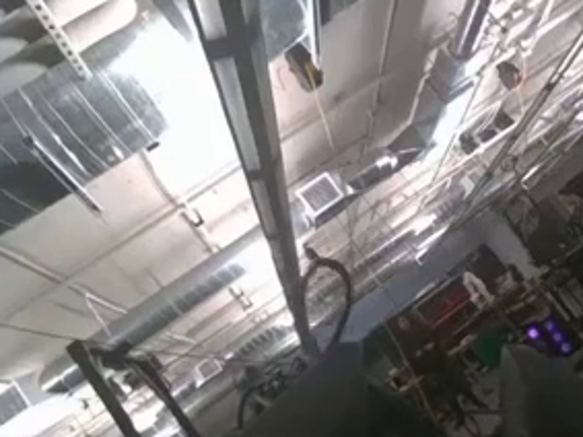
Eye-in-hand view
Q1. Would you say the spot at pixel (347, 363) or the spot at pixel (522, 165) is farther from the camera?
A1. the spot at pixel (522, 165)

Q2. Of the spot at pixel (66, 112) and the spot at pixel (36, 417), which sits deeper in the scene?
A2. the spot at pixel (36, 417)

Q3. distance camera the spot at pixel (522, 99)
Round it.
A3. 4.8m

